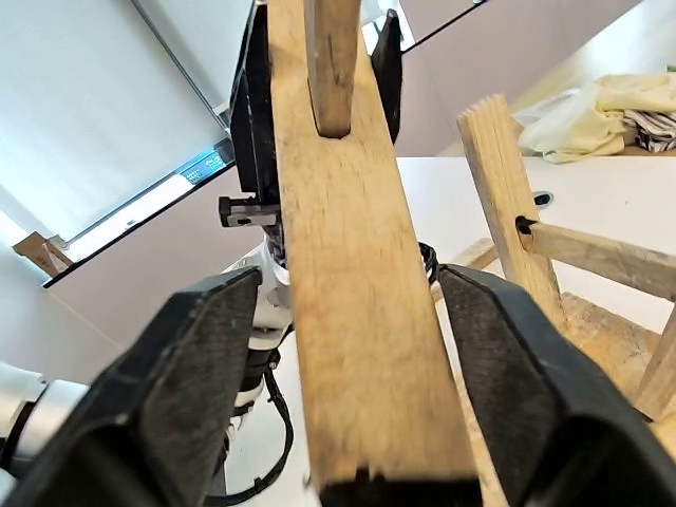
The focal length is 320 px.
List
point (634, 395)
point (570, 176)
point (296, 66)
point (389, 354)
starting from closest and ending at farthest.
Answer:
1. point (389, 354)
2. point (296, 66)
3. point (634, 395)
4. point (570, 176)

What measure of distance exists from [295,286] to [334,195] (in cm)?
3.0

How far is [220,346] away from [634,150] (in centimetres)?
65.0

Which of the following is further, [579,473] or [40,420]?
[40,420]

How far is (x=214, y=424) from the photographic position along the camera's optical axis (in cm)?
7.1

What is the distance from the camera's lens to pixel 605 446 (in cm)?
5.1

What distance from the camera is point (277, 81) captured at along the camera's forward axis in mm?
111

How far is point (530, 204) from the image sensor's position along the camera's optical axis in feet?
0.79

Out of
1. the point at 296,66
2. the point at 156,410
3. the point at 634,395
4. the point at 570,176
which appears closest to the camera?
the point at 156,410

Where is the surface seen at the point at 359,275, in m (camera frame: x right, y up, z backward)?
(0.004, -0.003, -0.089)

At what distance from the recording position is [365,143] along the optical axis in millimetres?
103

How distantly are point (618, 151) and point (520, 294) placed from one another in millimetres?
599

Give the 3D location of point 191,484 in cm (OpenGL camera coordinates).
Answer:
(-3.0, -4.4, -6.4)

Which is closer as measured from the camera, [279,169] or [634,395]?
[279,169]

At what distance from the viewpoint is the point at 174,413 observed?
5.8cm

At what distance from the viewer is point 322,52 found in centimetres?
8.7

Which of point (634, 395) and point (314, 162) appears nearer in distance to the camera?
point (314, 162)

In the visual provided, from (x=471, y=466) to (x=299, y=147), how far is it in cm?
9.8

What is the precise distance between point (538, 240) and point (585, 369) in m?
0.20

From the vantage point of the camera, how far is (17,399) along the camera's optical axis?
0.737 feet

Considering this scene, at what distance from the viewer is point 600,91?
495mm

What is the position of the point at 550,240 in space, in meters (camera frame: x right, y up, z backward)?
(0.140, 0.016, -0.218)

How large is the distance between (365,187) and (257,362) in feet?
0.78
